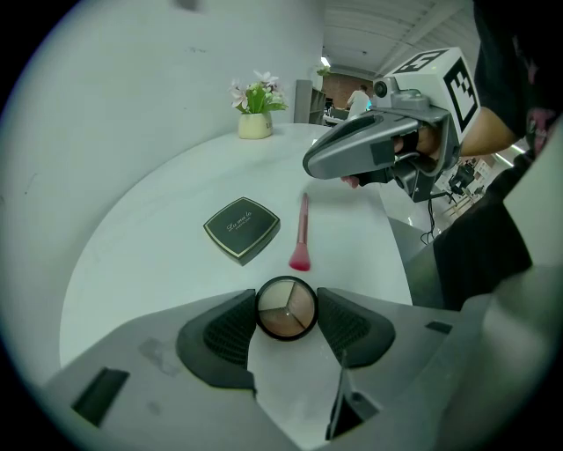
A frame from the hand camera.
Could you estimate how far the pink brush at (x=300, y=232) is from the camera?
A: 154 millimetres B: 85 millimetres
-> A: 154 millimetres
Now find how far the round eyeshadow compact at (x=286, y=308) is from the black square compact at (x=242, y=229).
A: 126 millimetres B: 57 millimetres C: 84 millimetres
-> C: 84 millimetres
Is the black square compact at (x=242, y=229) further away from the camera than the round eyeshadow compact at (x=286, y=308)?
A: Yes B: No
-> A: Yes
Which is nearer in depth, the surface at (x=169, y=292) or the surface at (x=211, y=188)?
A: the surface at (x=169, y=292) B: the surface at (x=211, y=188)
-> A: the surface at (x=169, y=292)
How far is the surface at (x=300, y=182) beyond the surface at (x=269, y=329) as seen from the camera?
A: 265 millimetres B: 76 millimetres C: 142 millimetres
-> C: 142 millimetres
Depth to the surface at (x=193, y=132), please.
A: 323 millimetres B: 218 millimetres
-> A: 323 millimetres
Work out how far the surface at (x=296, y=158) is from the camera's viewpoint.
A: 2057 millimetres B: 1067 millimetres C: 554 millimetres D: 288 millimetres
-> D: 288 millimetres
